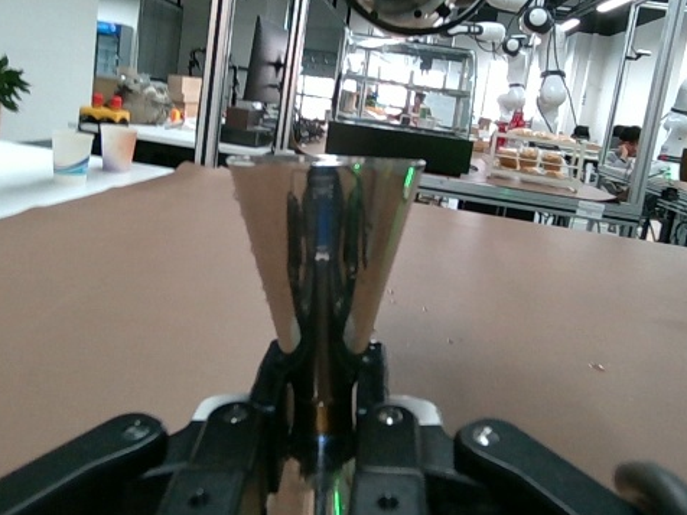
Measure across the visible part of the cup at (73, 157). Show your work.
Real size ≈ 5.5 cm
Edges: (54, 155), (88, 159)
Size in the image = √((88 - 54)² + (159 - 155)²) = 34 px
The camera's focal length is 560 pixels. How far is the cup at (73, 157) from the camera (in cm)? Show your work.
Depth = focal length × real size / size in the image = 560 × 5.5 / 34 = 90.6 cm
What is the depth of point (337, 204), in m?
0.11
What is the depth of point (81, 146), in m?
0.96
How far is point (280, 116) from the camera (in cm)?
183.2
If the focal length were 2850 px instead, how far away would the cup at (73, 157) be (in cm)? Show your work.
Depth = focal length × real size / size in the image = 2850 × 5.5 / 34 = 461.0 cm
